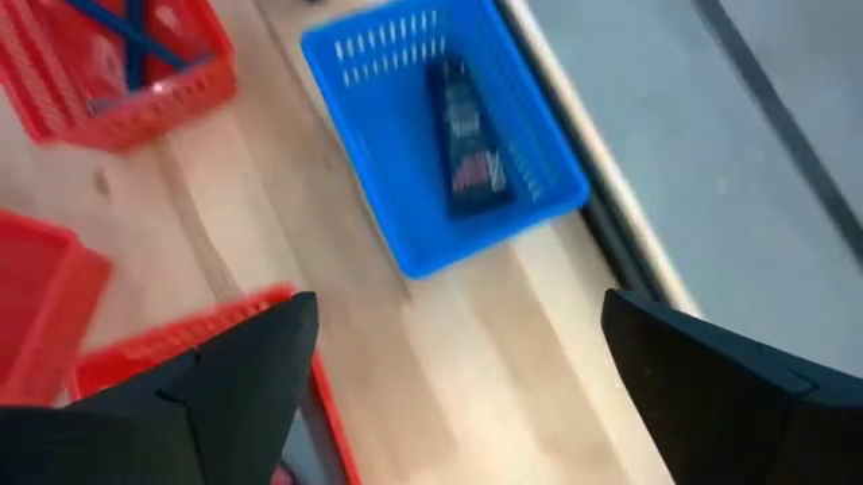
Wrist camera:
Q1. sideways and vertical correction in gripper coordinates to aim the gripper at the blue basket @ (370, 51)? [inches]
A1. left 1.9 inches, up 2.8 inches

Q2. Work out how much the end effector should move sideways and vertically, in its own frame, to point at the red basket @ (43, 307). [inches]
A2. left 7.9 inches, down 2.0 inches

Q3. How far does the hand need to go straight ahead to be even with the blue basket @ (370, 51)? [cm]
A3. about 19.8 centimetres

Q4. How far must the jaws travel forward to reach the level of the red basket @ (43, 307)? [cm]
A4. about 9.2 centimetres

